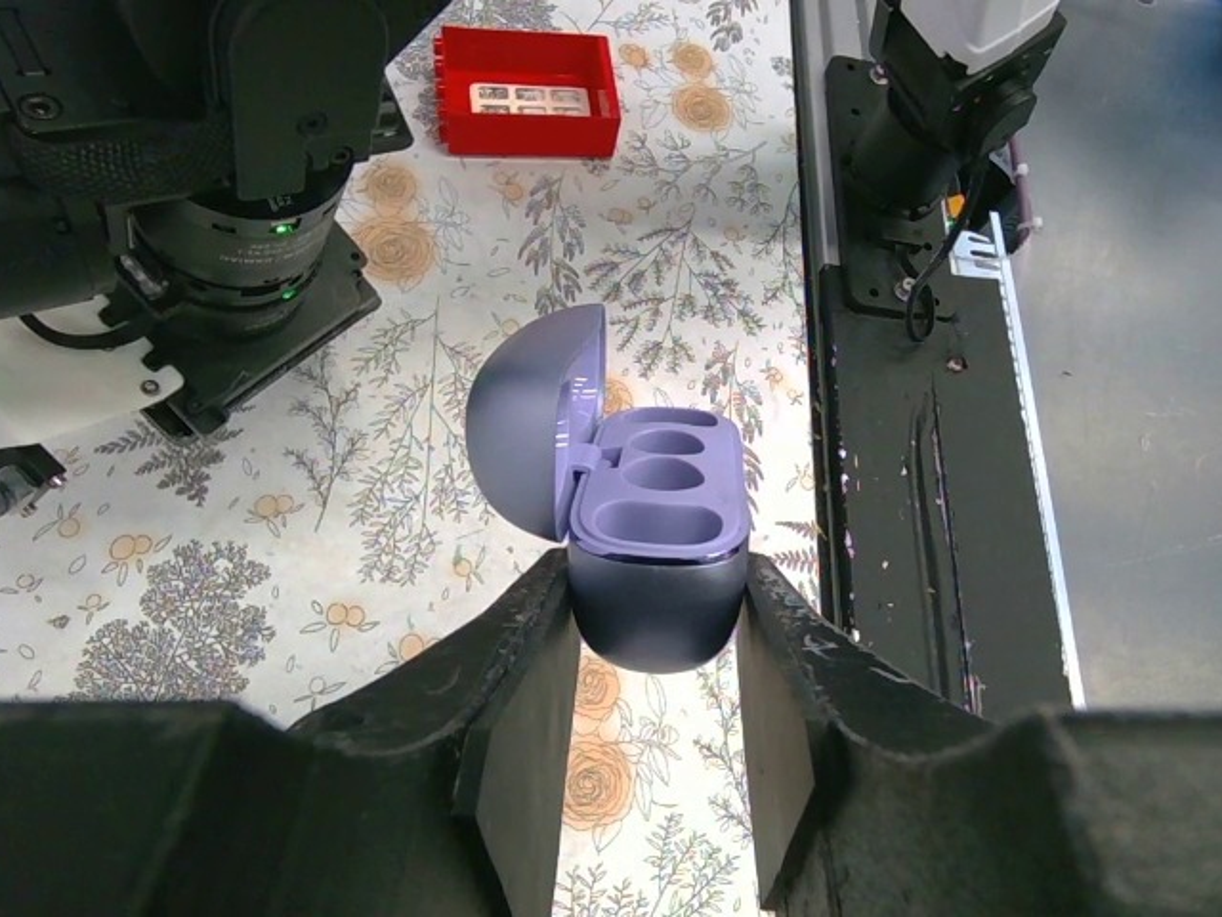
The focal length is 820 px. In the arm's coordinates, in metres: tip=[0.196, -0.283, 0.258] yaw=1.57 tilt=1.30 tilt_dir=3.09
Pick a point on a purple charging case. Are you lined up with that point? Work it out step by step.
Purple charging case: pixel (621, 486)
Where the gripper would land, going straight down: (656, 570)
Error right in the image ≈ -0.010 m
Error up in the image ≈ 0.005 m
Image right, in the arm's axes = (cos(yaw), sin(yaw)) = (cos(1.57), sin(1.57)) = (0.001, 1.000)
Image up, in the arm's axes = (-sin(yaw), cos(yaw)) = (-1.000, 0.001)
Move = error right × image right + error up × image up = -0.010 × (0.001, 1.000) + 0.005 × (-1.000, 0.001) = (-0.005, -0.010) m
Goal = tip + move = (0.196, -0.283) + (-0.005, -0.010) = (0.191, -0.293) m
Distance to move = √((-0.005)² + (-0.010)²) = 0.011 m
Lined up (within 0.02 m)? 0.011 < 0.02, so yes
